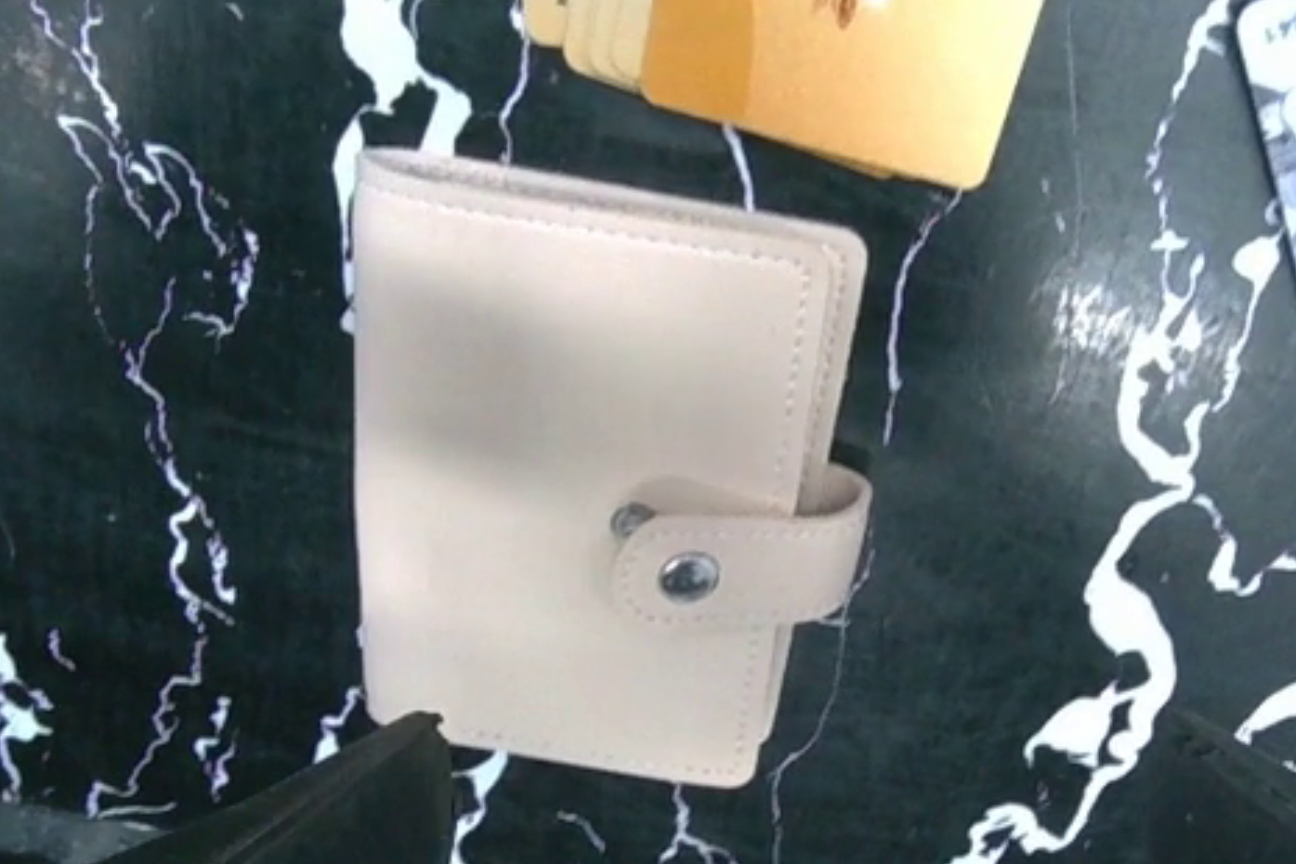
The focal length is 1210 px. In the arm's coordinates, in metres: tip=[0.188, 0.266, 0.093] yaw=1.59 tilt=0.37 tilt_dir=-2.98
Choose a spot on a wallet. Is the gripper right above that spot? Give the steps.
Wallet: at (606, 503)
Going straight down, the gripper lands at: (812, 531)
Error right in the picture ≈ -0.034 m
Error up in the picture ≈ 0.005 m
Picture right, in the arm's axes = (cos(yaw), sin(yaw)) = (cos(1.59), sin(1.59)) = (-0.019, 1.000)
Picture up, in the arm's axes = (-sin(yaw), cos(yaw)) = (-1.000, -0.019)
Move = error right × picture right + error up × picture up = -0.034 × (-0.019, 1.000) + 0.005 × (-1.000, -0.019) = (-0.004, -0.034) m
New position = tip + move = (0.188, 0.266) + (-0.004, -0.034) = (0.184, 0.232) m
Distance to move = √((-0.004)² + (-0.034)²) = 0.034 m
Lined up (within 0.02 m)? 0.034 ≥ 0.02, so no
